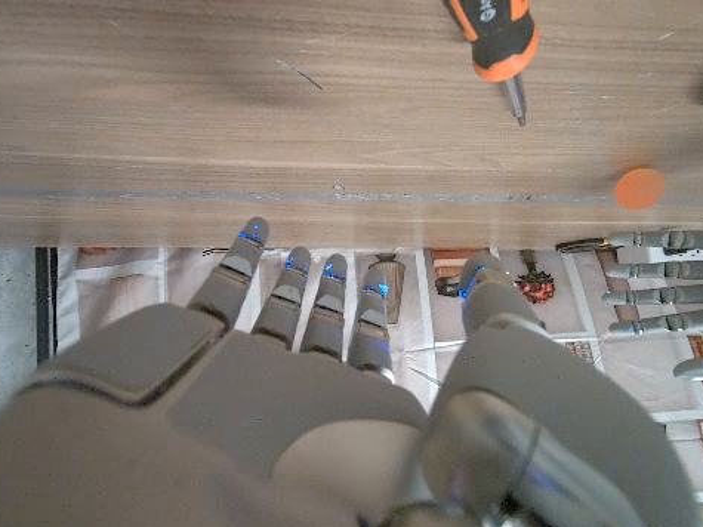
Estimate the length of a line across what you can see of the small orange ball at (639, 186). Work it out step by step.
Physical size ≈ 4.4 cm
Edges: (639, 168), (639, 209)
Size in pixels = 209 − 168 = 41 px
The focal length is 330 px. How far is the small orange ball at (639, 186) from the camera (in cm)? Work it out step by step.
Distance = focal length × physical size / size in pixels = 330 × 4.4 / 41 = 35.4 cm
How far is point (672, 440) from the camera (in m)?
0.657
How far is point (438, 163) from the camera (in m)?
0.351
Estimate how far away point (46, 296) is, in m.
0.627
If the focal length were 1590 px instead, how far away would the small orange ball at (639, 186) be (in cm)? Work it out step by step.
Distance = focal length × physical size / size in pixels = 1590 × 4.4 / 41 = 170.6 cm
